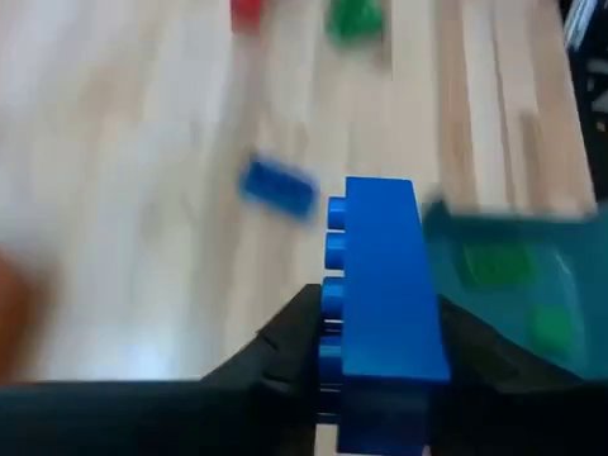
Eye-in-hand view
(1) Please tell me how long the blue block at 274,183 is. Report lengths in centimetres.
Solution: 6.4 centimetres
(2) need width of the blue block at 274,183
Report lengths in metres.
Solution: 0.035 metres
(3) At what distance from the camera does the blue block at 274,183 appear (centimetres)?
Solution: 35.1 centimetres
